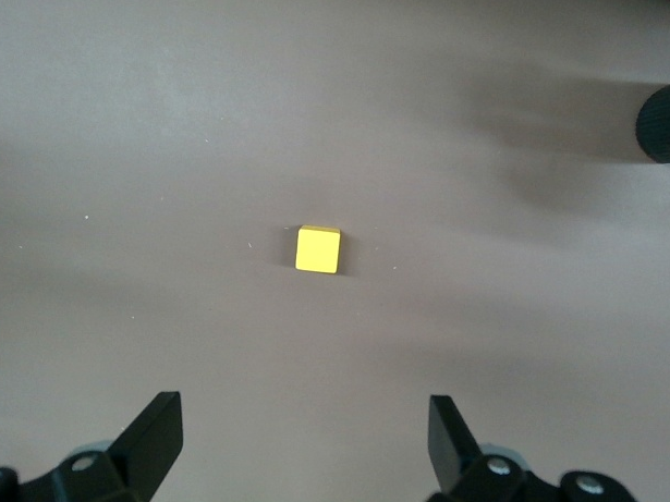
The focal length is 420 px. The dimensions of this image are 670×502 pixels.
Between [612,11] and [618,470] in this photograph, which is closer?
[612,11]

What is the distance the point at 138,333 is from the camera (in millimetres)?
585

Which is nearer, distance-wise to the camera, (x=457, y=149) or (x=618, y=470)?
(x=457, y=149)

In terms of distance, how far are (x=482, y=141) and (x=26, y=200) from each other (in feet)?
1.969

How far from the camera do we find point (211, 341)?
1.918 feet

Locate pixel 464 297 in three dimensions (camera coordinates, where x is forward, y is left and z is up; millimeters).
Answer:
(566, -174, -63)

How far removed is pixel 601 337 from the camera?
571 millimetres

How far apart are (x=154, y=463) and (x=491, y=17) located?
0.568 m

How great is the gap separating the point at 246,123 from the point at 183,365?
34.3 cm

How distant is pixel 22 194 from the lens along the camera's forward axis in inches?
21.85

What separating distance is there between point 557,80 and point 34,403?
2.748 feet

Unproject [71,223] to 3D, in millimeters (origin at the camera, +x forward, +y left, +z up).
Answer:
(561, 352, 36)

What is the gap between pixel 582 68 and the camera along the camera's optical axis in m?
0.513

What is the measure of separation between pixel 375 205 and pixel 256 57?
0.236m

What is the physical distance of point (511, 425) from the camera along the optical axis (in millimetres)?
596

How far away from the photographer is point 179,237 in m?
0.561

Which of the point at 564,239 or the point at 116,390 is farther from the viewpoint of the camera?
the point at 116,390

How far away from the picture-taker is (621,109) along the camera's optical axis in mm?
520

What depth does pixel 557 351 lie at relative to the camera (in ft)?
1.888

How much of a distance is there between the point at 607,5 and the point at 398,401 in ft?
1.861

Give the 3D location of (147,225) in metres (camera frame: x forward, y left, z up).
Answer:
(0.559, 0.249, 0.033)
